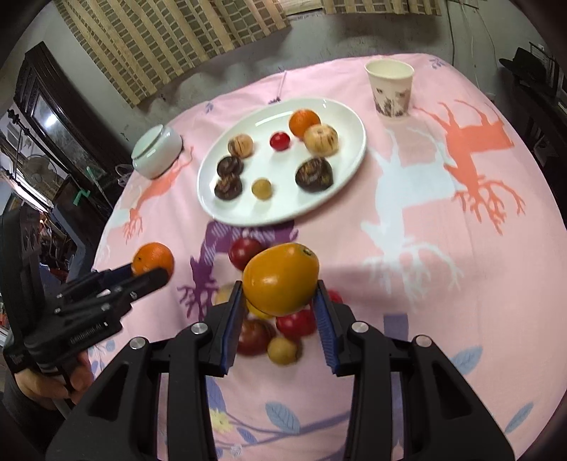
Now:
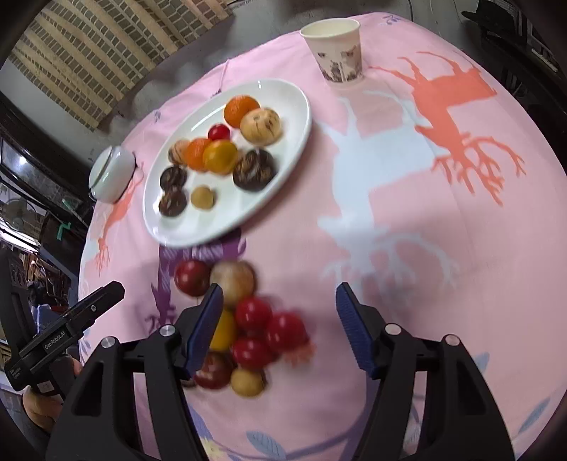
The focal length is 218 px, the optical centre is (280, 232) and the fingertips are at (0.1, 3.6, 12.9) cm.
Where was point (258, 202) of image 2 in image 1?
[316, 201]
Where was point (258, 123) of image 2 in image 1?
[322, 137]
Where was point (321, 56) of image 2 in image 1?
[379, 91]
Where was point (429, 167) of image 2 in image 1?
[450, 198]
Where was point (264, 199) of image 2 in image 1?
[321, 200]
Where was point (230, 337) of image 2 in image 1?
[277, 307]
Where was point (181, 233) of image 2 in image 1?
[236, 215]
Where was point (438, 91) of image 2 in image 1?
[466, 138]
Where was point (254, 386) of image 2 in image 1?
[290, 353]
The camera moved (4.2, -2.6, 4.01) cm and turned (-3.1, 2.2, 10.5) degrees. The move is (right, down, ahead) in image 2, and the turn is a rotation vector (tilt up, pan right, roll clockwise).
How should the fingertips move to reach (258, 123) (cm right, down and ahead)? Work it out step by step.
Match in image 1: (322, 137)
Lens distortion: too large to triangulate
Estimated depth ≈ 21.0 cm
Right of the camera ≈ -2.4 cm
Down from the camera ≈ -11.5 cm
Offset = (right, down, depth) - fingertips = (-2.4, -11.5, 21.0) - (0.1, 3.6, 12.9) = (-2.5, -15.1, 8.1) cm
Would the fingertips close on that exact spot? no
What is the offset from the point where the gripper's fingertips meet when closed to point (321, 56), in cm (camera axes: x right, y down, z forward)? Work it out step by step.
Match in image 1: (379, 91)
Lens distortion: too large to triangulate
Estimated depth ≈ 18.8 cm
Right of the camera ≈ 4.7 cm
Down from the camera ≈ -20.3 cm
Offset = (right, down, depth) - fingertips = (4.7, -20.3, 18.8) - (0.1, 3.6, 12.9) = (4.6, -23.9, 5.9) cm
Would the fingertips close on that exact spot? no
